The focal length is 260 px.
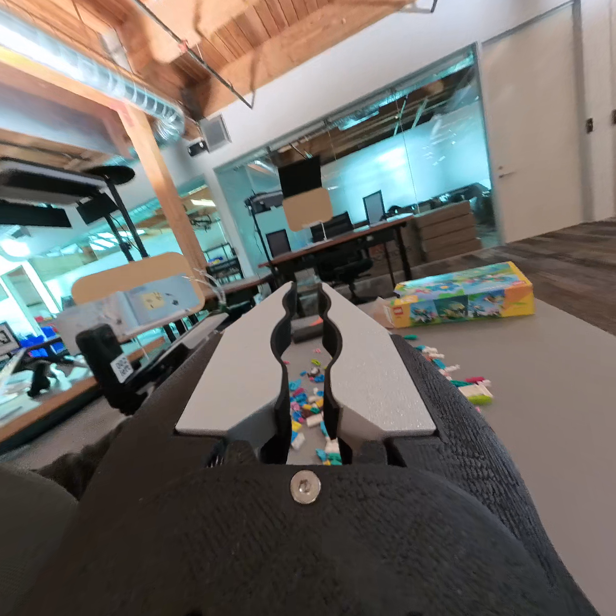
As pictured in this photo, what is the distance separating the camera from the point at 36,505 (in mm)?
222

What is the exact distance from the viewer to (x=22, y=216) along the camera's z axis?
83.0 cm

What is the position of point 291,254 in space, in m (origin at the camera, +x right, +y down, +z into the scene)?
(-0.124, -0.406, 1.977)

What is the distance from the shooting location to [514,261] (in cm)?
286.1

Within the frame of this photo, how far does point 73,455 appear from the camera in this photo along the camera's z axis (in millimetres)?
322

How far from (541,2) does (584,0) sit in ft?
1.292

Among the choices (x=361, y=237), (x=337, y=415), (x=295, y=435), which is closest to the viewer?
(x=337, y=415)

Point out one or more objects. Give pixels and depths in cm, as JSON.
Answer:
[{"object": "loose coloured bricks", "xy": [306, 400], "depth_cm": 46.2}, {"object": "colourful set box", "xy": [460, 303], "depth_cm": 53.7}, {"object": "stand", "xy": [138, 272], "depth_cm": 85.9}]

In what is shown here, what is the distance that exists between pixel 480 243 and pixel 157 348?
13.662ft

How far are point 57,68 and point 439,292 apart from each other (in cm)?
295.8

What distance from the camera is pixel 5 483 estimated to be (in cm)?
22.4

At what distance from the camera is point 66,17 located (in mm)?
2298

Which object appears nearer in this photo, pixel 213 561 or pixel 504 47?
pixel 213 561

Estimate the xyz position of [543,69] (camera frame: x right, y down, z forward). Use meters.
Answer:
(2.706, -2.740, 2.972)

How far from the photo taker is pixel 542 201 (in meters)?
3.379

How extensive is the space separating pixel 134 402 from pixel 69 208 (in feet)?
20.559

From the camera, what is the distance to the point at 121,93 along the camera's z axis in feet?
7.471

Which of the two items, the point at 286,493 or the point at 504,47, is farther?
the point at 504,47
